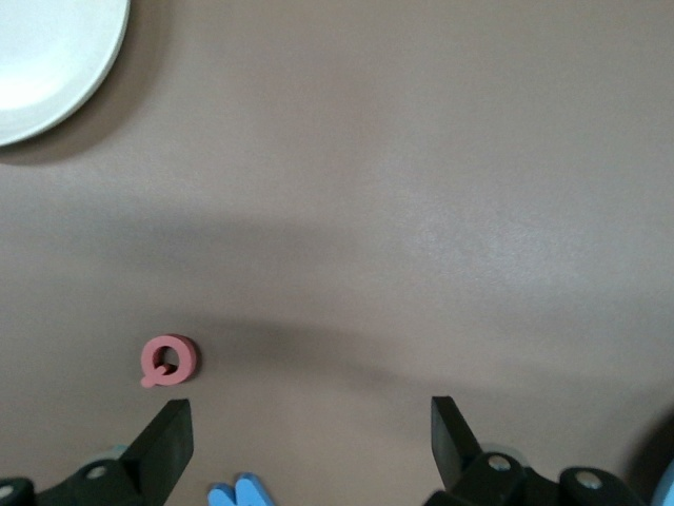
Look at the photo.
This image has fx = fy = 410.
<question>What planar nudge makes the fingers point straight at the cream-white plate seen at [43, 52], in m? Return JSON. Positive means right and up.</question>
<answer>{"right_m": -0.174, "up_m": 0.176}</answer>
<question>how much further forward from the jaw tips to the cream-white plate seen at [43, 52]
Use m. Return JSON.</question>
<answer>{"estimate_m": 0.114}</answer>
